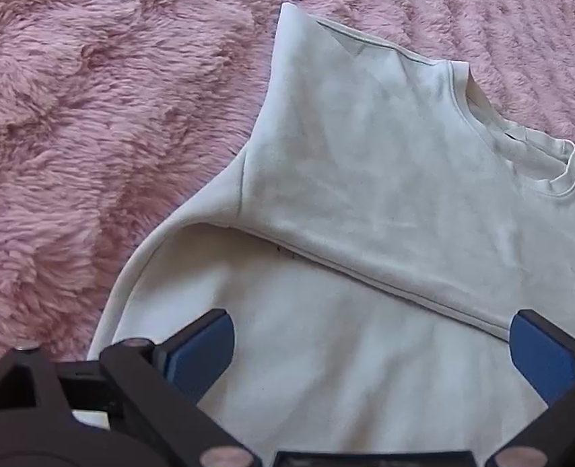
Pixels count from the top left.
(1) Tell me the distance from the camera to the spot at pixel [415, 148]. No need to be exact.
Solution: 349 millimetres
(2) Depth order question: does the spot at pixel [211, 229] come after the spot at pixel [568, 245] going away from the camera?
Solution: No
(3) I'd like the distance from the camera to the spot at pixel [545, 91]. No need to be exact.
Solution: 611 millimetres
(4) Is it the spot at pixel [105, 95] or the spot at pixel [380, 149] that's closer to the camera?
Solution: The spot at pixel [105, 95]
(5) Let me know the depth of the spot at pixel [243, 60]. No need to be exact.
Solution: 319 millimetres
